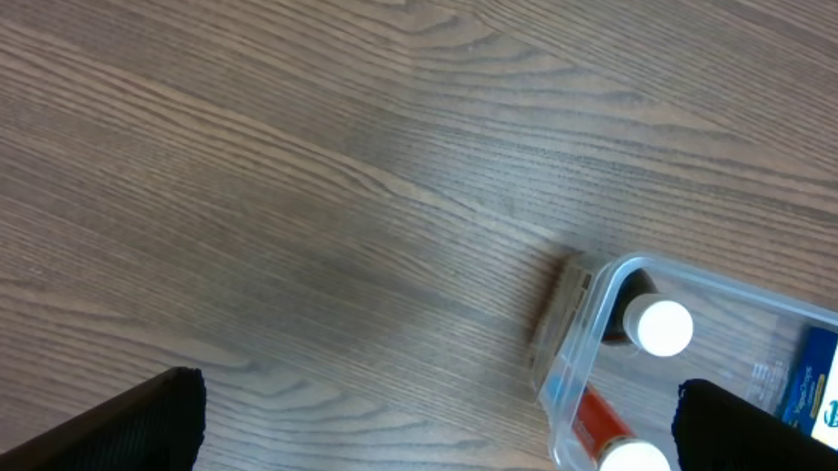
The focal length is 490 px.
- Which would be closer to the fingertips, the container located at (755, 321) or the white cap located at (634, 464)? Reply in plain English.
- Among the container located at (755, 321) and the white cap located at (634, 464), the end effector's fingertips are closer to the white cap.
